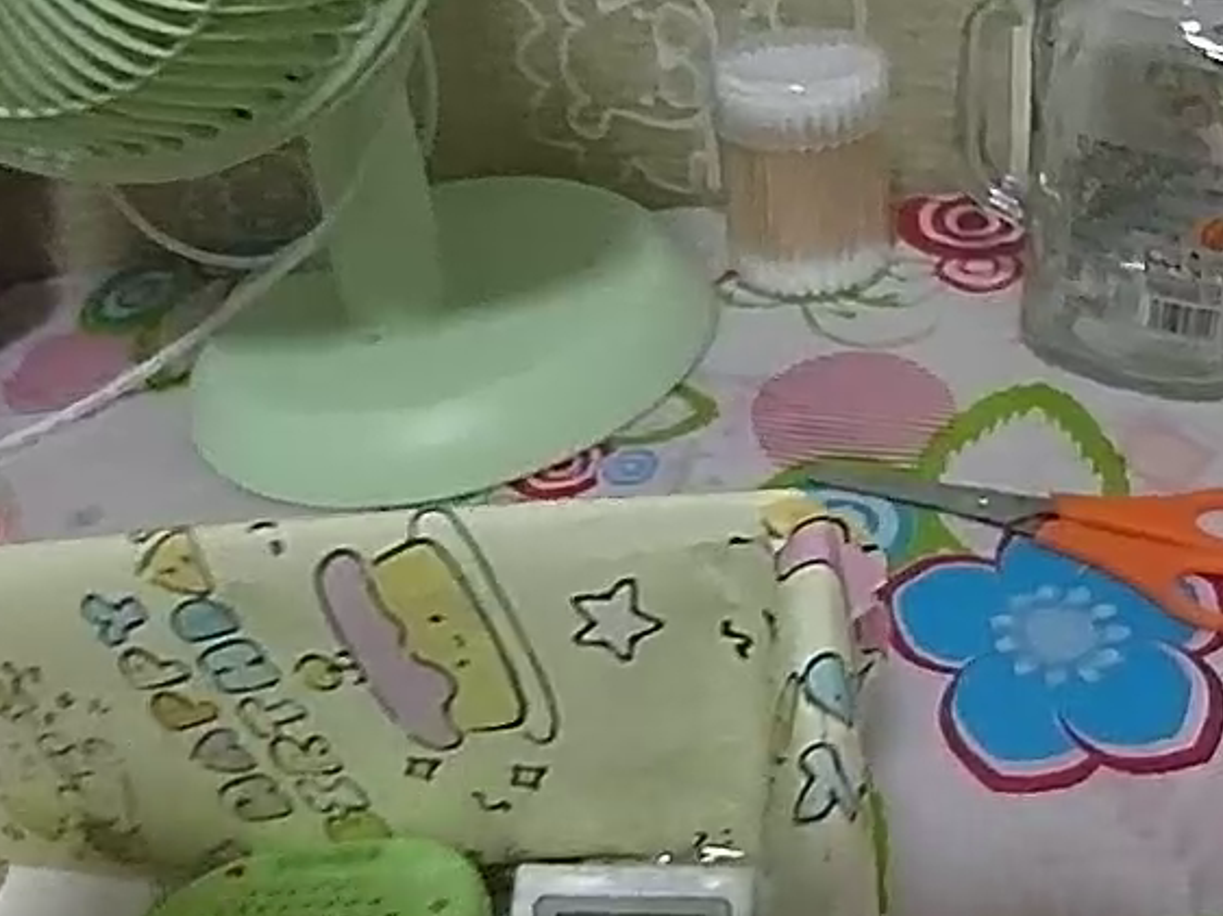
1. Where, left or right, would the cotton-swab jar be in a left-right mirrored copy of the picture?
left
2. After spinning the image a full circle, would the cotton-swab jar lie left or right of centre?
right
